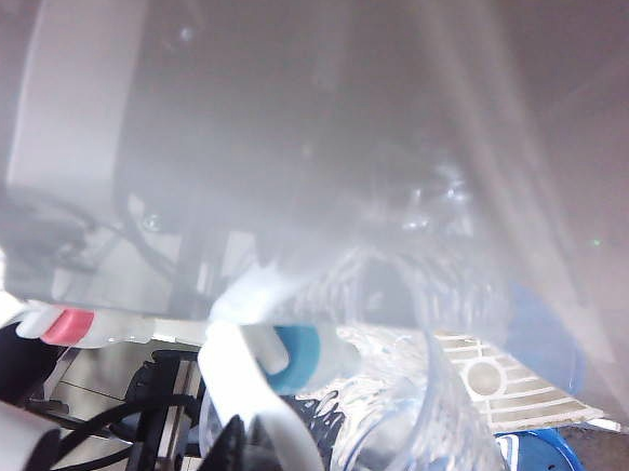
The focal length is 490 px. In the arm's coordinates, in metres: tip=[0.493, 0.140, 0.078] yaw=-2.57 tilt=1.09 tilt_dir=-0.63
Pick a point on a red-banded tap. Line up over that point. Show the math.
Red-banded tap: at (67, 322)
Spot straight below the gripper: (248, 421)
Offset right in the picture ≈ -0.107 m
Offset up in the picture ≈ 0.038 m
Picture right, in the arm's axes = (cos(yaw), sin(yaw)) = (cos(-2.57), sin(-2.57)) = (-0.841, -0.541)
Picture up, in the arm's axes = (-sin(yaw), cos(yaw)) = (0.541, -0.841)
Move = offset right × picture right + offset up × picture up = -0.107 × (-0.841, -0.541) + 0.038 × (0.541, -0.841) = (0.111, 0.026) m
Target = tip + move = (0.493, 0.140) + (0.111, 0.026) = (0.604, 0.166) m
Distance to move = √(0.111² + 0.026²) = 0.114 m
Lined up to begin with (within 0.02 m)? 0.114 ≥ 0.02, so no
